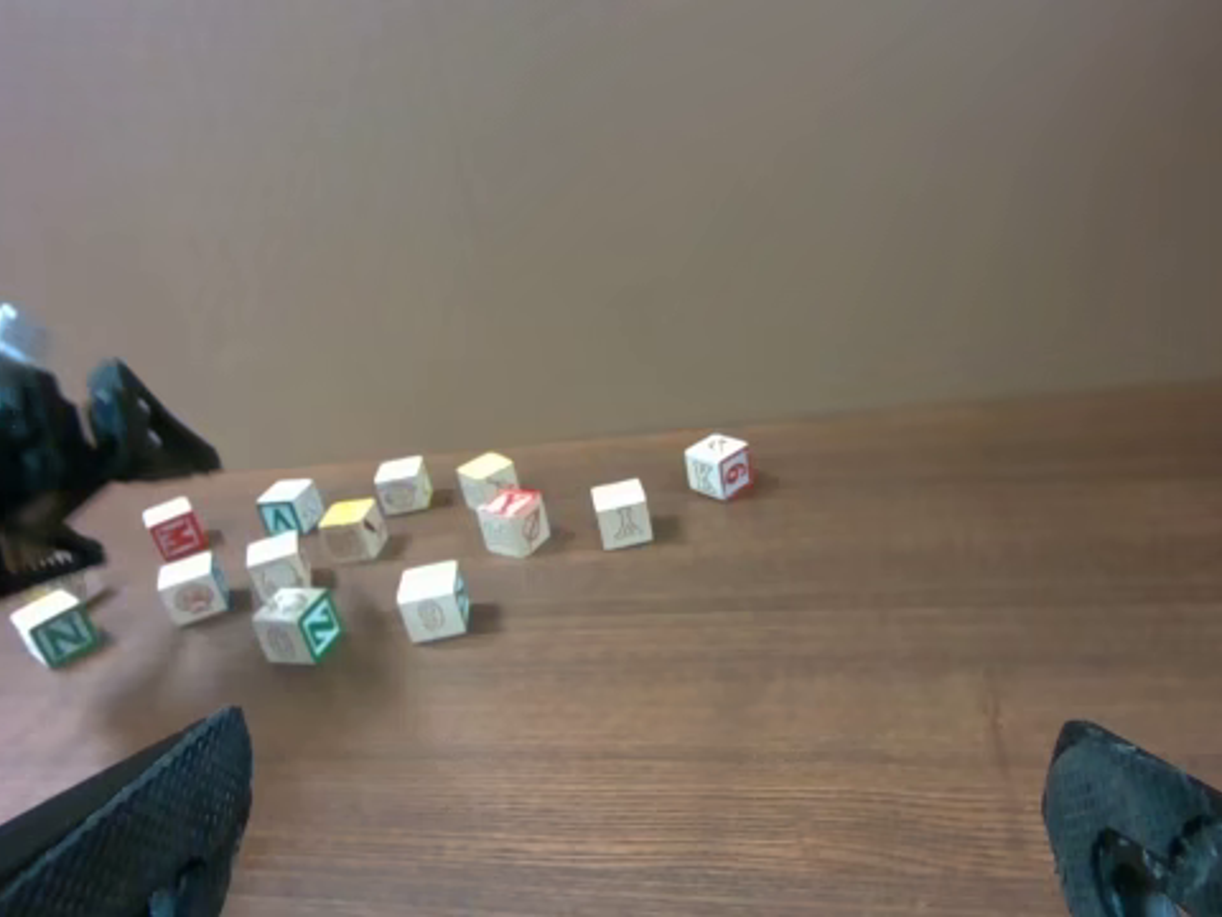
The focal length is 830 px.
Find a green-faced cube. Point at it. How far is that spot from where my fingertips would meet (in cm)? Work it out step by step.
Where the fingertips would meet: pixel (647, 760), depth ≈ 9.5 cm
Green-faced cube: pixel (296, 620), depth ≈ 42.5 cm
Ahead = object depth - fingertip depth = 42.5 - 9.5 = 33.0 cm
Right of the fingertips ≈ -18.2 cm
Down from the fingertips ≈ 5.0 cm
Straight-line distance = √(ahead² + right² + down²) = √(33.0² + (-18.2)² + 5.0²) = 38.0 cm
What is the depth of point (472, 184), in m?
0.579
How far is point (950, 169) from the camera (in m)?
0.536
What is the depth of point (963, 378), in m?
0.597
